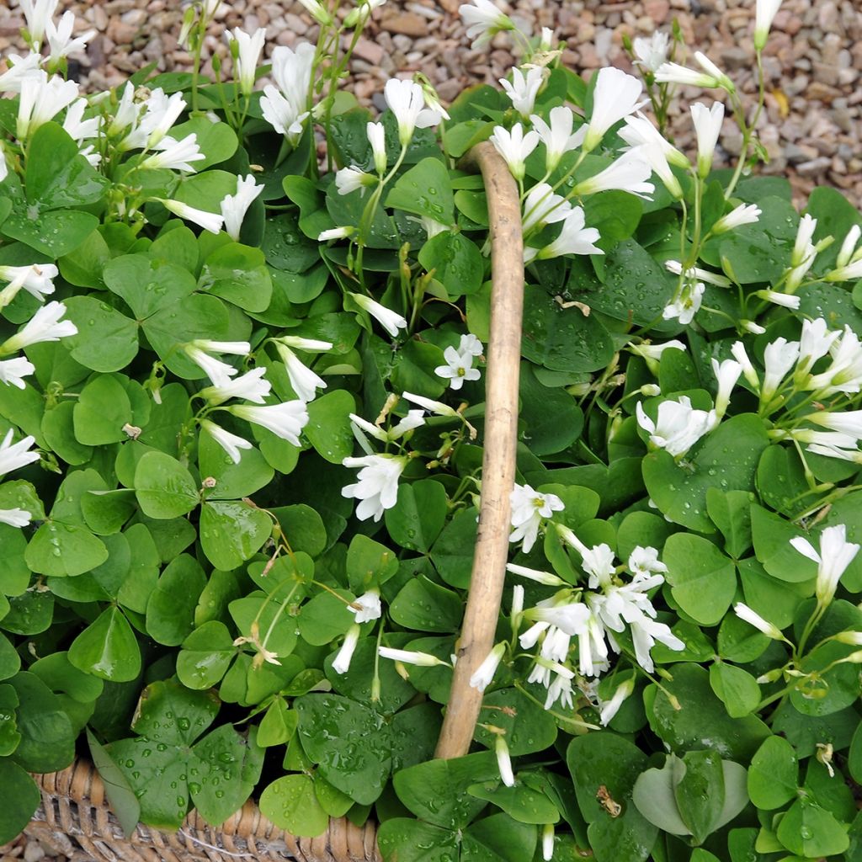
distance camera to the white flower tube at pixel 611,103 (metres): 0.64
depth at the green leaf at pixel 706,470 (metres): 0.67
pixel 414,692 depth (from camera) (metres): 0.66
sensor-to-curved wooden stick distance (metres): 0.60
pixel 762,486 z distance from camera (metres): 0.66
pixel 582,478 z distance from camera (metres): 0.67
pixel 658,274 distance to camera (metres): 0.71
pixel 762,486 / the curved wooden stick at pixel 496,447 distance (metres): 0.14
